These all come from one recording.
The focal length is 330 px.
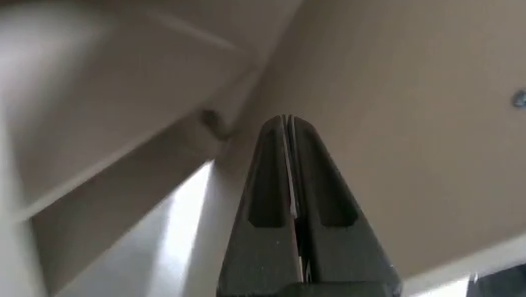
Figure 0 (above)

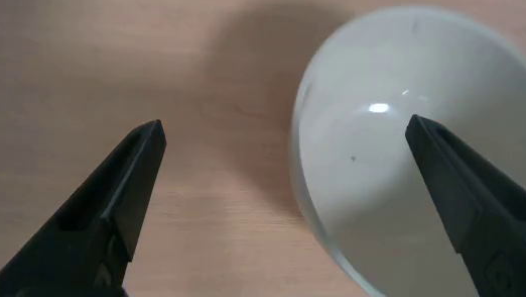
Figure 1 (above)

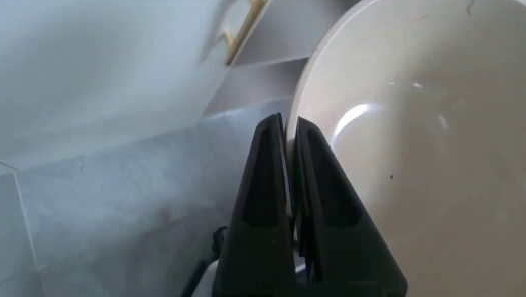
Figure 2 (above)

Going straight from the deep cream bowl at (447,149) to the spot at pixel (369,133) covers 4 cm.
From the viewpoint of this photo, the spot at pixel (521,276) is 14 cm away.
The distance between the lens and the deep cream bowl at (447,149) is 17 cm.
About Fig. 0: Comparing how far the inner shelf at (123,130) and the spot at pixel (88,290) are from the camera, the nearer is the inner shelf at (123,130).
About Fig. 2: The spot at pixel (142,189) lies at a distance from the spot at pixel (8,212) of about 28 cm.
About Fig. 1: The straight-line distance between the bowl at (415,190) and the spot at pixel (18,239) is 20 cm.
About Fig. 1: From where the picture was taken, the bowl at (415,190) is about 19 cm away.
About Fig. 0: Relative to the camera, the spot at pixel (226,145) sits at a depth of 64 cm.
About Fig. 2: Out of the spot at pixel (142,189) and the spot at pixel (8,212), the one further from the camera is the spot at pixel (142,189).
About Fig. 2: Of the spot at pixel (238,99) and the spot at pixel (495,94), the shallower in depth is the spot at pixel (495,94).
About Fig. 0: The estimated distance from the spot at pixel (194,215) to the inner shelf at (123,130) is 45 cm.
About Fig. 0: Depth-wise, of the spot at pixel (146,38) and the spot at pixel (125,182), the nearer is the spot at pixel (146,38).
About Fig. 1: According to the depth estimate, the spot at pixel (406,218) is 18 cm from the camera.
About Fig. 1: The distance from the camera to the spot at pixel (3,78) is 16 cm.
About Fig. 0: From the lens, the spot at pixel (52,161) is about 28 cm away.
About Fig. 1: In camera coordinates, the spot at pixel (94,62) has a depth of 17 cm.
